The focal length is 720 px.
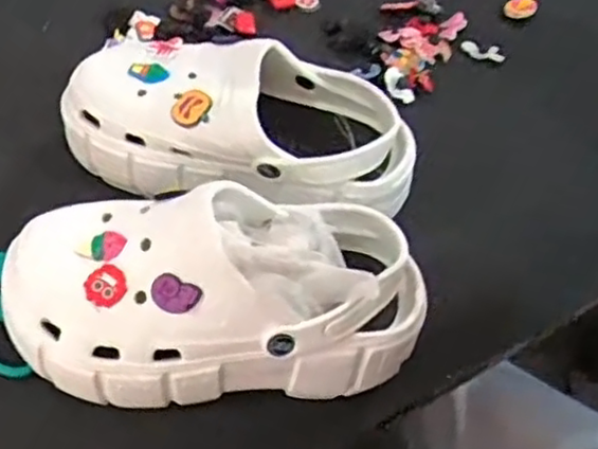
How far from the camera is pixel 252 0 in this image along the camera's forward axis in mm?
671

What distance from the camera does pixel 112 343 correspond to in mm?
404

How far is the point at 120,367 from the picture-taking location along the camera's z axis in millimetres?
407

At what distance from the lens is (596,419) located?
2.307ft

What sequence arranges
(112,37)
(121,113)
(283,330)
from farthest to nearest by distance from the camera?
(112,37) → (121,113) → (283,330)

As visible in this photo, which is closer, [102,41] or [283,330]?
[283,330]

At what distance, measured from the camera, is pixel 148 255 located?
0.40m

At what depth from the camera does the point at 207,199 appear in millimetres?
401

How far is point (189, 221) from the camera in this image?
15.81 inches

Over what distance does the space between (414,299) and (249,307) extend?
102 mm

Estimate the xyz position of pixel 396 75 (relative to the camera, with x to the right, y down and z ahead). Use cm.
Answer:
(8.2, -12.6, 61.6)

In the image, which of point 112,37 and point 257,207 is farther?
point 112,37

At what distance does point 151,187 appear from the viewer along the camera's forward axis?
52.2cm

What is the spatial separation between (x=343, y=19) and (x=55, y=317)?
40.1 centimetres

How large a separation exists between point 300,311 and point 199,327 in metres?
0.06

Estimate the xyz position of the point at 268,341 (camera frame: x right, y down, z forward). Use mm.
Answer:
(-17, 65, 400)

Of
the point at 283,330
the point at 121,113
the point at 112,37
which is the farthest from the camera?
the point at 112,37

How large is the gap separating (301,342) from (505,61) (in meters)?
0.38

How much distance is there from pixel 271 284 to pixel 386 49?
0.32 metres

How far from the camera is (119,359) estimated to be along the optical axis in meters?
0.41

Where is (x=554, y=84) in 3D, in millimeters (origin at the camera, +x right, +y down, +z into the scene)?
(236, -130, 677)

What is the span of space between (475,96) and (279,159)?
0.844 ft
